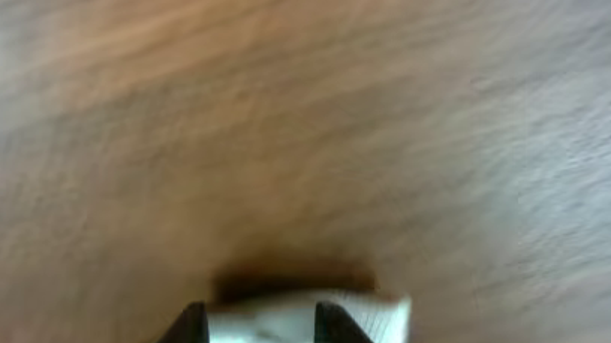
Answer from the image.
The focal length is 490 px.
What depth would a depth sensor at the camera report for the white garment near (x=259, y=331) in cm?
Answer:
10.0
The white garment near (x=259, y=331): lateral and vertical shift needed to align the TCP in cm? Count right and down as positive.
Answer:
-0.3, +0.5
